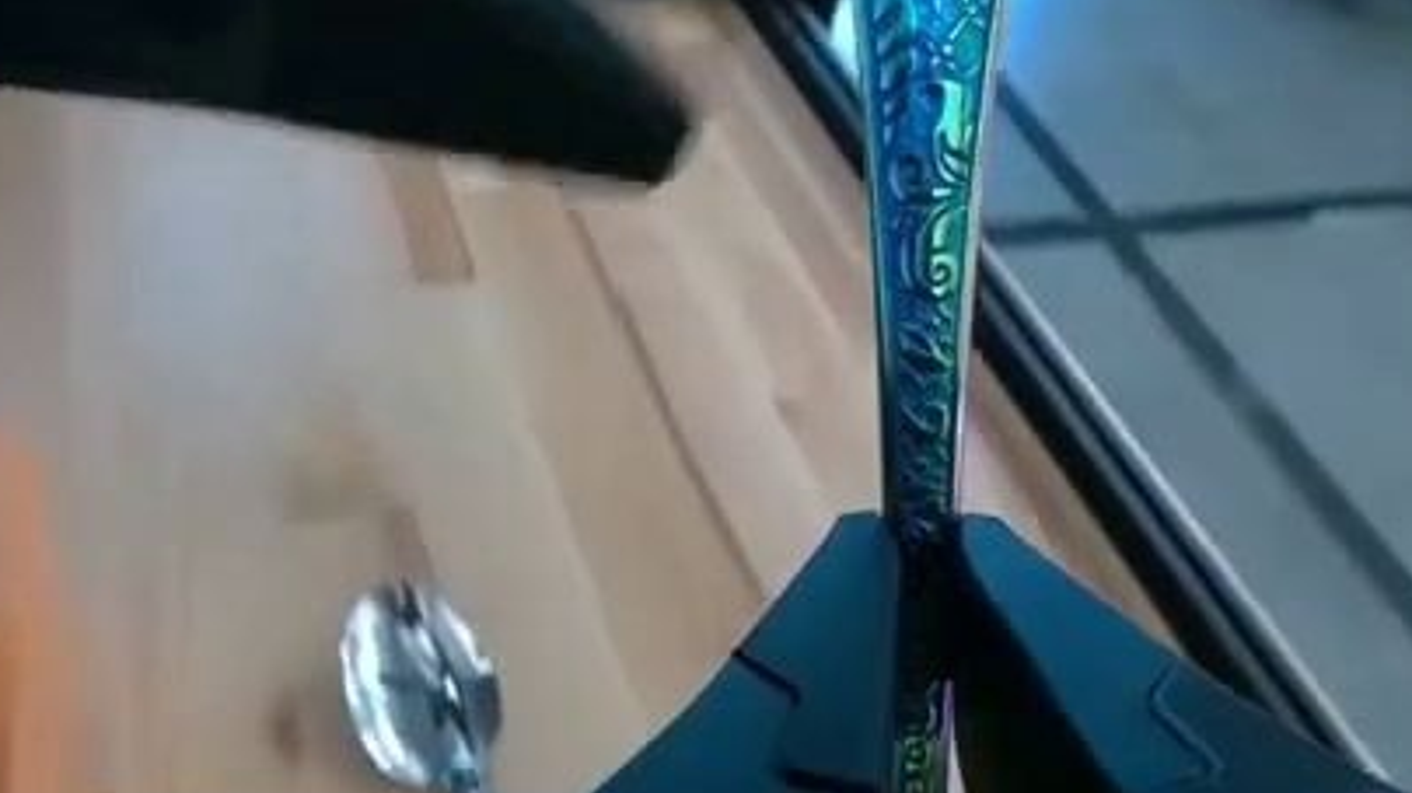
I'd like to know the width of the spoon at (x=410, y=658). It's about 3.8 cm across.
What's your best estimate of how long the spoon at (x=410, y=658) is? Roughly 6.1 cm at its longest.
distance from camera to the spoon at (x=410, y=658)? That's 31.5 cm.
